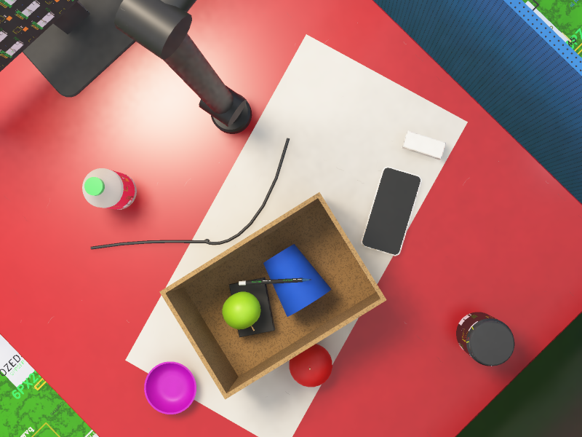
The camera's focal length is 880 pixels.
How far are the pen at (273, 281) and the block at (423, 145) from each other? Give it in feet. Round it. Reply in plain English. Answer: Looks like 1 ft.
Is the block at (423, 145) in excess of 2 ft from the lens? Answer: Yes.
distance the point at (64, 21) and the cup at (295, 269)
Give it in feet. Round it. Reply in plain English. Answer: That's roughly 2 ft.
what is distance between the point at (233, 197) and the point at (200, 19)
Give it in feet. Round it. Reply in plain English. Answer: Somewhere around 1 ft.
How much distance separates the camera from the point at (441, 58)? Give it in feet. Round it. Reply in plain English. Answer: Somewhere near 6 ft.
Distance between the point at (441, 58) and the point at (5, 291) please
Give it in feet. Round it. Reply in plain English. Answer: My estimate is 3 ft.
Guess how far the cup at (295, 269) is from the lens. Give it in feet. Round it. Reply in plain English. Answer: Roughly 5 ft from the viewpoint.
